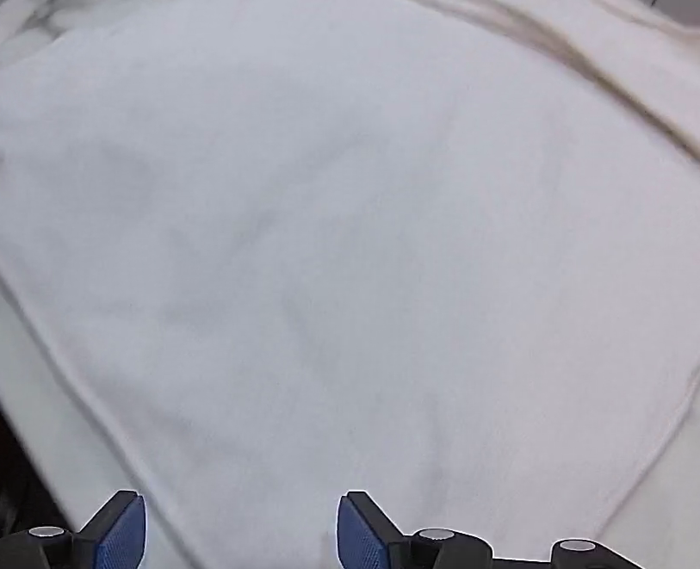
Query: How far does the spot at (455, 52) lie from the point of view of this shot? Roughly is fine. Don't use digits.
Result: thirty-seven centimetres
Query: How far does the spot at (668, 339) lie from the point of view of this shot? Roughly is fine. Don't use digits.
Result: twenty-four centimetres
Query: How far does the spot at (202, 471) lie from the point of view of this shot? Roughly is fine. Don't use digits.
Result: eighteen centimetres
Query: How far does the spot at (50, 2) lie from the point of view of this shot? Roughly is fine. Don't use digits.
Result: thirty-eight centimetres
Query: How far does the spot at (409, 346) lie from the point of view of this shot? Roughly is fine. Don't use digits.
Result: twenty-two centimetres
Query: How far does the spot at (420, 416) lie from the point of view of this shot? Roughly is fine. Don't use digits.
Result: twenty centimetres
